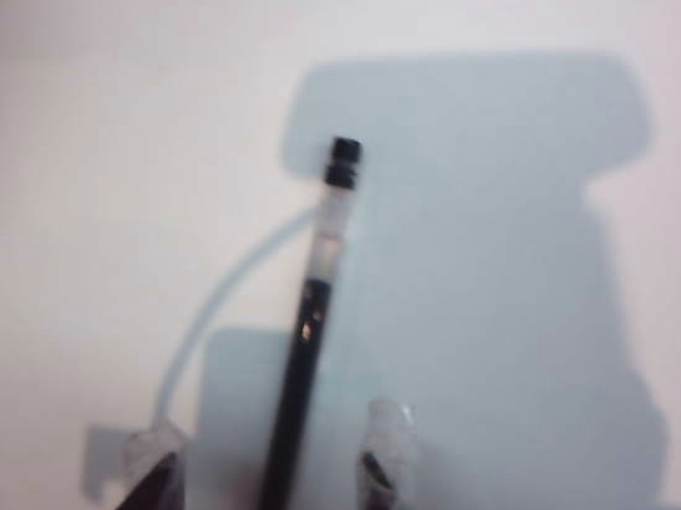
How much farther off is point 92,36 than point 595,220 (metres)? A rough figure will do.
0.03
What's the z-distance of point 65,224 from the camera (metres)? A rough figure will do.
0.16
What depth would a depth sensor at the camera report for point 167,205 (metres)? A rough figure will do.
0.15
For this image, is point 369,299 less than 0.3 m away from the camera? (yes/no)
Yes
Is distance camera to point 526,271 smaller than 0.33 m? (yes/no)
Yes
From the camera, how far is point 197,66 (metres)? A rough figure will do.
0.15
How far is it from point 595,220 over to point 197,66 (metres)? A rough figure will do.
0.11
